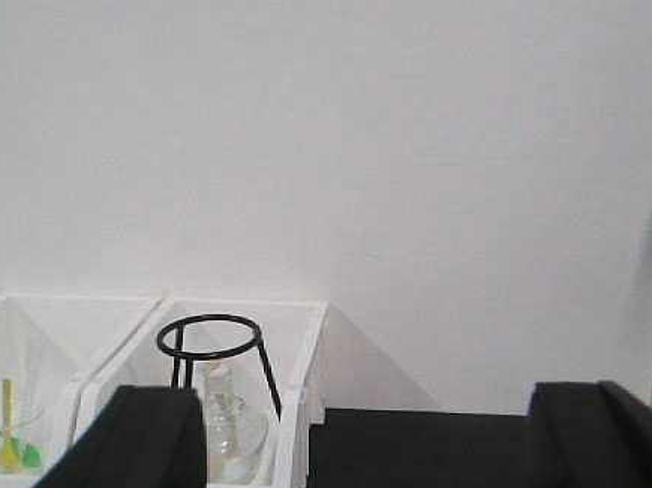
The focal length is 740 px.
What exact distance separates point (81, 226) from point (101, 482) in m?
0.65

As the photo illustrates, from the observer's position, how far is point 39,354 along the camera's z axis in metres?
0.72

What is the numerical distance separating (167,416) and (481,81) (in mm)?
573

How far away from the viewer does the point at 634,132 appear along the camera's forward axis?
62.7 centimetres

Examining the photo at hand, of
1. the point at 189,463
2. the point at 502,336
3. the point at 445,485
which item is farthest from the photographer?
the point at 502,336

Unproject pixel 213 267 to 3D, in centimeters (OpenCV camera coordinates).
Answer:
(-10.6, 2.2, 70.3)

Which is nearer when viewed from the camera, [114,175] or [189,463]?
[189,463]

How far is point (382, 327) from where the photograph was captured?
702 millimetres

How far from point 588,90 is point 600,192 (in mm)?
90

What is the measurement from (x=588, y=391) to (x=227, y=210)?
0.59 metres

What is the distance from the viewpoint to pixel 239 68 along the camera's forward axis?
2.124 feet

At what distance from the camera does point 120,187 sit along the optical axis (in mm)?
689

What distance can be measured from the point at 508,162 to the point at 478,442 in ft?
0.83

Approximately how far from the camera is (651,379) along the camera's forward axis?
2.253ft

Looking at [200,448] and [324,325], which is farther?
[324,325]

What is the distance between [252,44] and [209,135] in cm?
9.0

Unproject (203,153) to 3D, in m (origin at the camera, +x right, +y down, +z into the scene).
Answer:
(-0.111, -0.082, 0.672)

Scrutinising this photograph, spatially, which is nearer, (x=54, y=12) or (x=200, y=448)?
(x=200, y=448)

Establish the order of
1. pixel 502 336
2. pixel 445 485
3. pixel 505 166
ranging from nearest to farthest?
pixel 445 485 < pixel 505 166 < pixel 502 336

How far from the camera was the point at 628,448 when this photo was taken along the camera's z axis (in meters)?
0.09

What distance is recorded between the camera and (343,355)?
0.71 metres

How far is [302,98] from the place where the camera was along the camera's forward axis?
649mm

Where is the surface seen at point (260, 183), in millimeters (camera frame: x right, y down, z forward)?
(-60, -55, 675)
